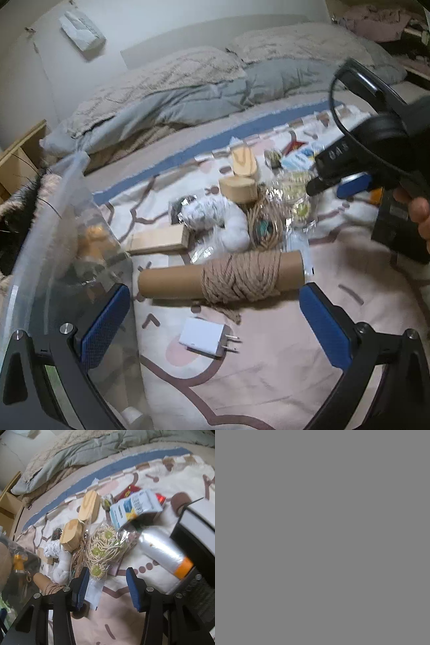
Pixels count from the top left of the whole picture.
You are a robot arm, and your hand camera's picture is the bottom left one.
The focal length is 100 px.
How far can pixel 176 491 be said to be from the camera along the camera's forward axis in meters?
0.17

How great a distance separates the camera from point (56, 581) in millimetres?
182

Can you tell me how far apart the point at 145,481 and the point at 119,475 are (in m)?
0.08

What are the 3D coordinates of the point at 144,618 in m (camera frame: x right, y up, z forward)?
(0.060, -0.129, 0.118)

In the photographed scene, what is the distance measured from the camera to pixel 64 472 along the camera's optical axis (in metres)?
0.47

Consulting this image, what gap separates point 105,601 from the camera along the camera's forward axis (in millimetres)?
158

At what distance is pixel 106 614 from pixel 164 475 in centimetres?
32.9

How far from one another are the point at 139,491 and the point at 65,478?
0.52 metres

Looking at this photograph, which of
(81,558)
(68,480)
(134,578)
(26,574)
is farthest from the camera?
(68,480)

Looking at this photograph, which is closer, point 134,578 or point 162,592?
point 134,578

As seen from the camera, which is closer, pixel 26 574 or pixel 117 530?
pixel 117 530

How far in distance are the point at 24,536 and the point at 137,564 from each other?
539 millimetres

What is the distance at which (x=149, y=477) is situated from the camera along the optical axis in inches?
7.99

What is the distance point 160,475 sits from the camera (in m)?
0.19

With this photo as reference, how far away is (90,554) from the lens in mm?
172

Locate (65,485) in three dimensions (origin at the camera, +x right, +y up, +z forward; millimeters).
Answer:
(-201, 256, 423)

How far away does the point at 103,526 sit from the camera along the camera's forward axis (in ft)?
0.62
